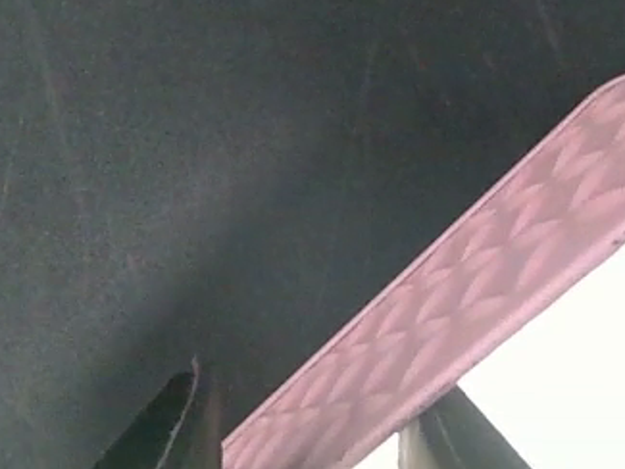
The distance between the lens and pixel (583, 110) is 11.6 cm.
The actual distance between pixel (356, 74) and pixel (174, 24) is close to 3.3 cm.
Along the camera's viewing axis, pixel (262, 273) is 13.6 cm out.
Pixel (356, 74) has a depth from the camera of 12.2 cm.
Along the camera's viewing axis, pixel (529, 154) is 12.0 cm out.
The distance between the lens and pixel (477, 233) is 11.4 cm.
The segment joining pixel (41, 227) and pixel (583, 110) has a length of 9.9 cm.
